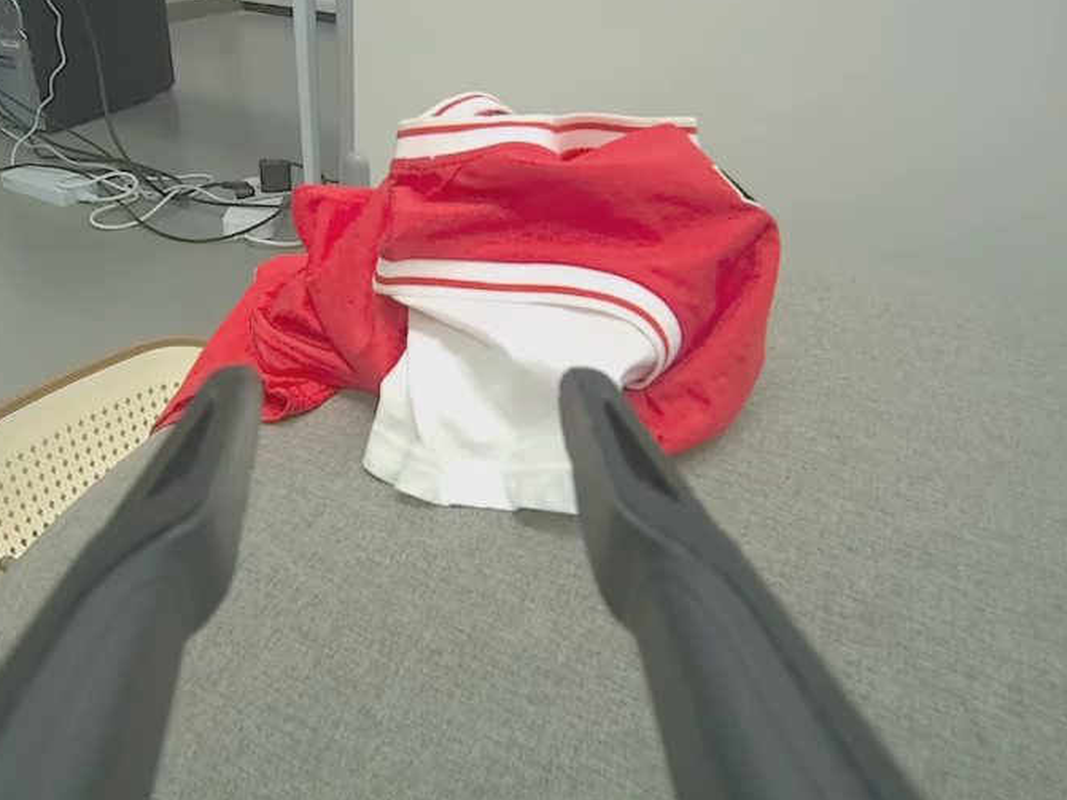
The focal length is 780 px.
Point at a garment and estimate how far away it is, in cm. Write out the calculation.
Pixel: (552, 250)
Endpoints: (450, 503), (499, 102)
Size in pixels = sqrt((499 - 450)**2 + (503 - 102)**2) = 404 px
True size ~ 17.0 cm
Depth = focal length * true size / size in pixels = 780 * 17.0 / 404 = 32.8 cm
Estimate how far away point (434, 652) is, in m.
0.246
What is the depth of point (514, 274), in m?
0.309
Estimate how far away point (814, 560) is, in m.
0.266
